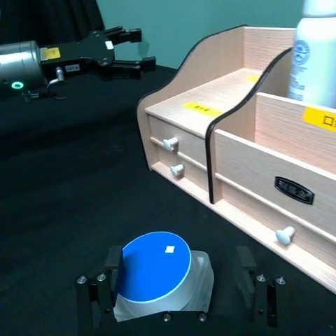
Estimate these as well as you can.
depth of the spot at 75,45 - 373mm.
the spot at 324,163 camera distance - 230mm.
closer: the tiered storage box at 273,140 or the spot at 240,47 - The tiered storage box at 273,140.
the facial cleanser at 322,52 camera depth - 207mm.
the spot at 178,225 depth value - 276mm.
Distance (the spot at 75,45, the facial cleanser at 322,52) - 304mm.
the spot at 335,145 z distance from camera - 216mm.
